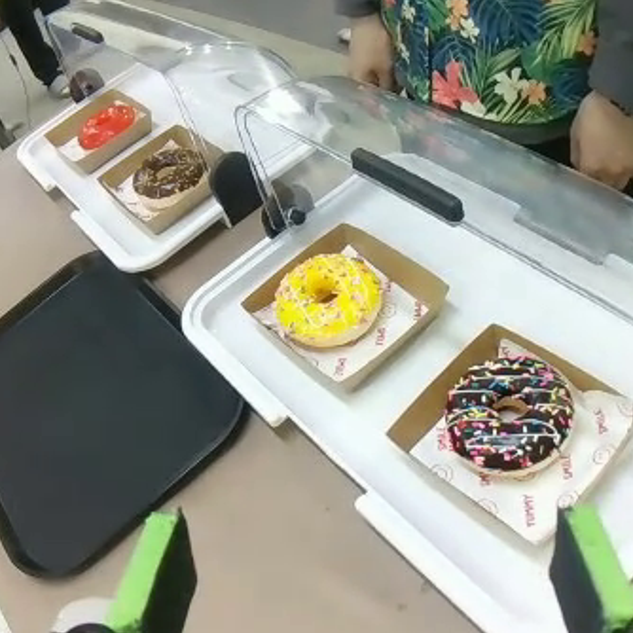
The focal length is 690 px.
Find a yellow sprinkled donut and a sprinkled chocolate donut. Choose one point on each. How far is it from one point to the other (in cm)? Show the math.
Yellow sprinkled donut: at (330, 298), depth ≈ 58.1 cm
Sprinkled chocolate donut: at (520, 385), depth ≈ 46.7 cm
Offset across the image ≈ 14.7 cm
Depth offset = 58.1 - 46.7 = 11.4 cm
Straight-line distance = sqrt(offset across the image^2 + depth offset^2) = sqrt(14.7^2 + 11.4^2) = 18.6 cm
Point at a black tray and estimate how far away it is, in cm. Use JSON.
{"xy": [86, 408], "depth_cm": 62.5}
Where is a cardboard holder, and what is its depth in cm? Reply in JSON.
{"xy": [427, 289], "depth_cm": 55.3}
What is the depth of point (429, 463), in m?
0.474
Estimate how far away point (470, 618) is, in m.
0.394
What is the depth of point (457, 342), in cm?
53.5
